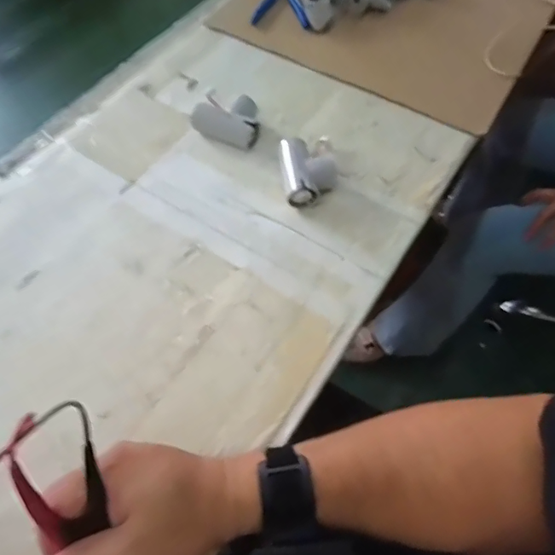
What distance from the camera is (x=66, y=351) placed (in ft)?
1.443

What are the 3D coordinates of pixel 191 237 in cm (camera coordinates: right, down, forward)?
(-8.9, -4.2, 49.6)

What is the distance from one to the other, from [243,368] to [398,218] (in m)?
0.229

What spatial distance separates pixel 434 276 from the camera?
38.38 inches

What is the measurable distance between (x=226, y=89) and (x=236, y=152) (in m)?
0.104

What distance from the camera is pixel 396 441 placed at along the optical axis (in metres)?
0.330

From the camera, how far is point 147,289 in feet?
1.534

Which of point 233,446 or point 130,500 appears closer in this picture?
point 130,500

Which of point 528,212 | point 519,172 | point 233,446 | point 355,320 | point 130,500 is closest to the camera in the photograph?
point 130,500

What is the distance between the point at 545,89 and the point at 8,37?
1.040 meters

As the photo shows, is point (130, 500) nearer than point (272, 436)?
Yes

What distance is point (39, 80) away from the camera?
3.123 feet

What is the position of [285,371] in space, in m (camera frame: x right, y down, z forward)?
(0.007, 0.081, 0.419)

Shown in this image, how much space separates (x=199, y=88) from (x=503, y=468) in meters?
0.524

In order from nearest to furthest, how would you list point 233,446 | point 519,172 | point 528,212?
point 233,446 < point 528,212 < point 519,172

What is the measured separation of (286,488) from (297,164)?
0.321 m

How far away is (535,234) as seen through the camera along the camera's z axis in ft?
2.529

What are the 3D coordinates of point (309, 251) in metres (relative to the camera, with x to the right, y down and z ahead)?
(0.032, -0.026, 0.485)

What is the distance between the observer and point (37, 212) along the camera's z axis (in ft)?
1.677

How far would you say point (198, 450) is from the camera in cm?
39.5

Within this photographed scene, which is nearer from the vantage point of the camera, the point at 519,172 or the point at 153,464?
the point at 153,464

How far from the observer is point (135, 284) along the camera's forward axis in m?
0.472

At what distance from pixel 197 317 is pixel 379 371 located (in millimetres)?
820
